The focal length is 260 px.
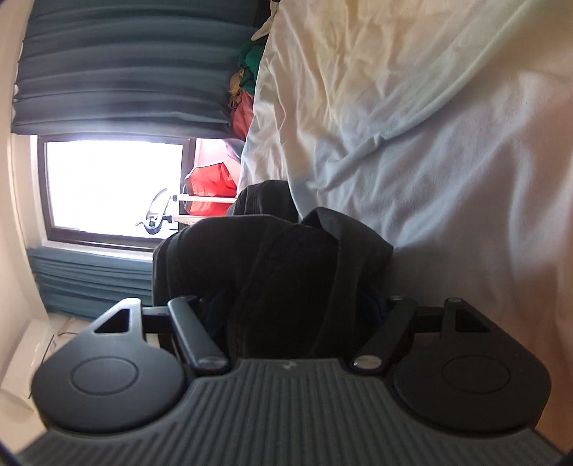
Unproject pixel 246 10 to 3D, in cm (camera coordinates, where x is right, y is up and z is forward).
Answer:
(-29.3, 136.2, 131.1)

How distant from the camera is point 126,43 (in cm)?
118.5

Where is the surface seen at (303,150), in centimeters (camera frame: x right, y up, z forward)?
(1.6, 9.8, 36.0)

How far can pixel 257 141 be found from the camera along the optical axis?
595 mm

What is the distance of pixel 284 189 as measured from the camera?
391 mm

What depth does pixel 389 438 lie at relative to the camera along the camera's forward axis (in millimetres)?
34

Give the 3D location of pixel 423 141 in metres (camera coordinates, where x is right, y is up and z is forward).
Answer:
(0.088, 0.054, 0.158)

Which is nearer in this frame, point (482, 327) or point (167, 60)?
point (482, 327)

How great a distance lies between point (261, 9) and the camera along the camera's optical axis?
1292mm

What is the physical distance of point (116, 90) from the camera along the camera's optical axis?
4.281 feet

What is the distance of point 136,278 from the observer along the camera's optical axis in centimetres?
192.9

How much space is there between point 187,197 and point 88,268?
1.323m

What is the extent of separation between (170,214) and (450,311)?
1390mm

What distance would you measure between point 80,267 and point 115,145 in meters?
1.099

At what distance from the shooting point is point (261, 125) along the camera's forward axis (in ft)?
1.920

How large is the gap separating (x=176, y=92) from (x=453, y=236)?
5.767 feet

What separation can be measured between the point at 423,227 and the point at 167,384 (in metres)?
0.153

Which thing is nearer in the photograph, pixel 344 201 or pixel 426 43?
pixel 426 43

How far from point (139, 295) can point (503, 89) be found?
8.200 ft

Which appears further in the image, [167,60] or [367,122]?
[167,60]

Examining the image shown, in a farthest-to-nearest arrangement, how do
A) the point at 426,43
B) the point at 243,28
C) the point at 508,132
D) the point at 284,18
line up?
1. the point at 243,28
2. the point at 284,18
3. the point at 426,43
4. the point at 508,132

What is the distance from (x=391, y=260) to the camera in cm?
16.6

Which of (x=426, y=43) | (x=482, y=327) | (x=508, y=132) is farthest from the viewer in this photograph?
(x=426, y=43)
